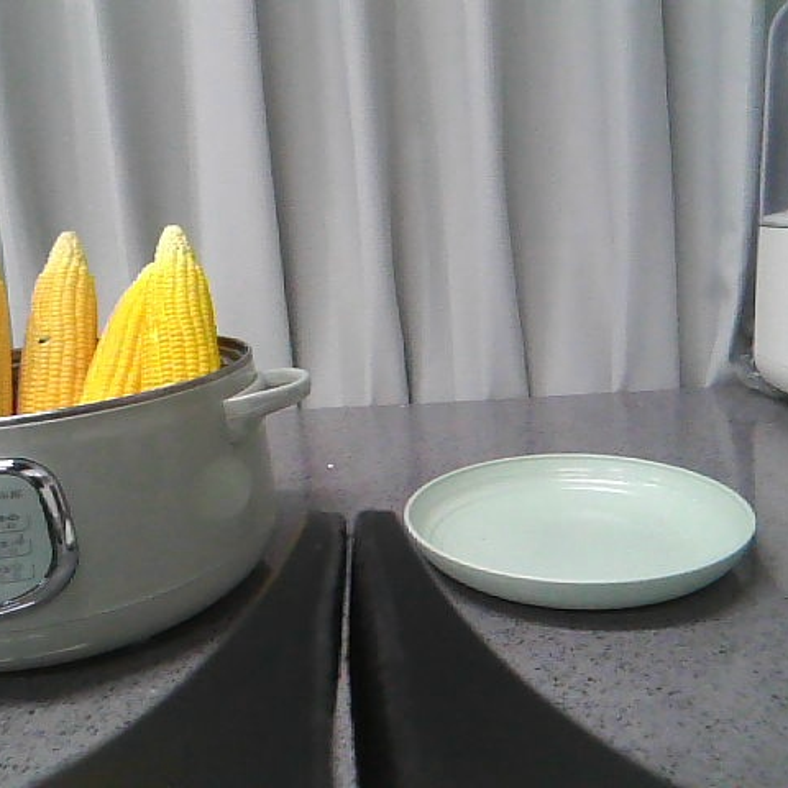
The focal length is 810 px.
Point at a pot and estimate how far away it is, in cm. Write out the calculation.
Pixel: (32, 540)
Opposite edges: (62, 410), (87, 655)
Apparent size = sqrt((87 - 62)**2 + (655 - 410)**2) = 246 px
Physical size ~ 11.9 cm
Distance from the camera = focal length * physical size / apparent size = 810 * 11.9 / 246 = 39.2 cm
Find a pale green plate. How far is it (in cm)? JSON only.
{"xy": [593, 532], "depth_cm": 49.9}
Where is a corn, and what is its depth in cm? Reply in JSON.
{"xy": [61, 327], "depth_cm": 53.5}
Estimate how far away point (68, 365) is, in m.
0.53
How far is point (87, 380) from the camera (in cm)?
51.4
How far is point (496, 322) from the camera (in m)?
0.85
